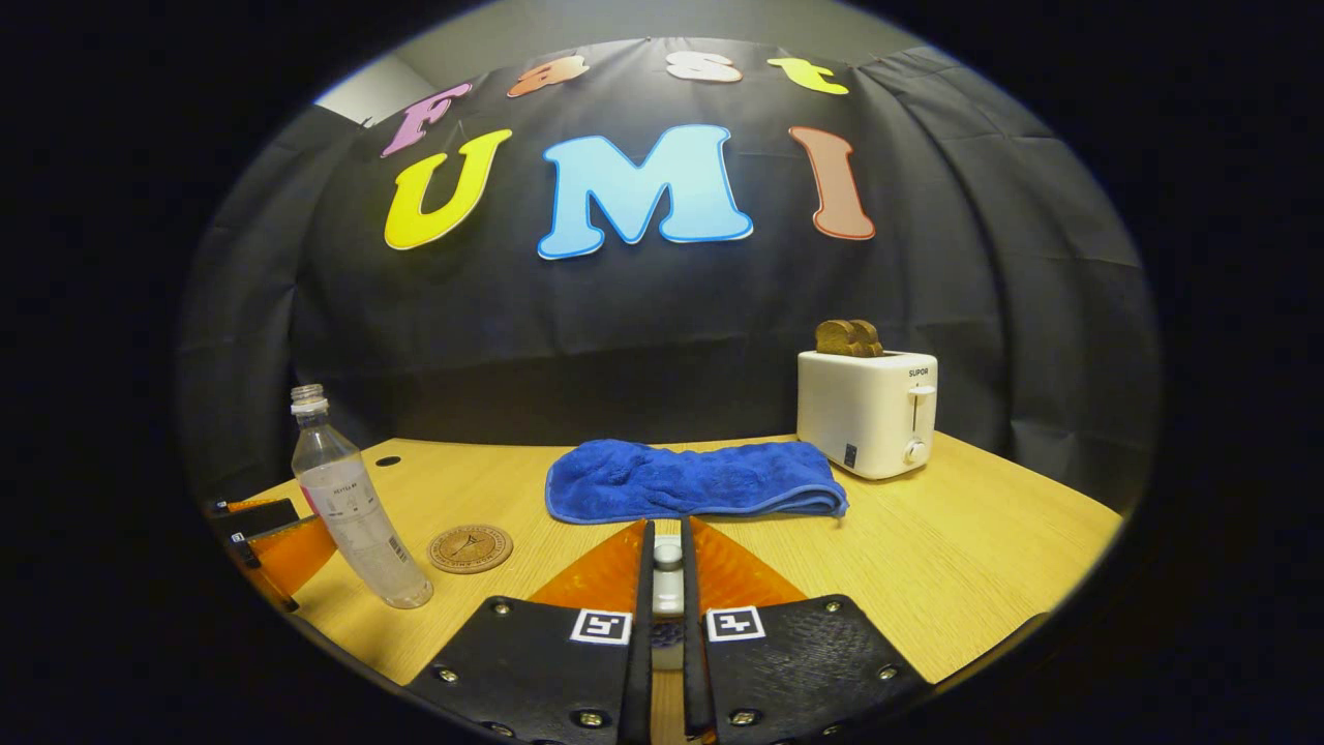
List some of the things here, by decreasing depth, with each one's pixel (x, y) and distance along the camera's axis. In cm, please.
- brown letter I: [840, 213], 52.1 cm
- blue letter M: [687, 160], 50.3 cm
- blue towel: [598, 481], 34.2 cm
- white toaster: [874, 418], 30.6 cm
- round wooden coaster: [476, 548], 21.9 cm

